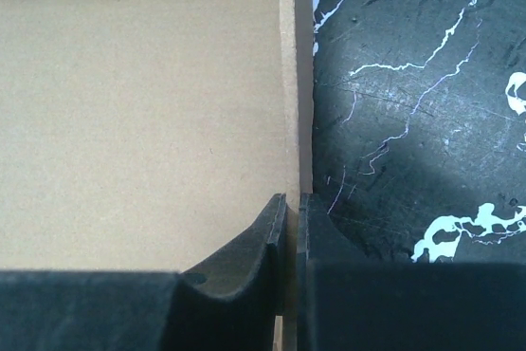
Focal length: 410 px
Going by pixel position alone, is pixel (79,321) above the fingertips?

No

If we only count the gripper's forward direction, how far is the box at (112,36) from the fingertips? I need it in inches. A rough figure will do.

4 inches

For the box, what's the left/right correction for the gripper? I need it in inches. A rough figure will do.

Left: 4 inches

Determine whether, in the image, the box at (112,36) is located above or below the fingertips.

Above

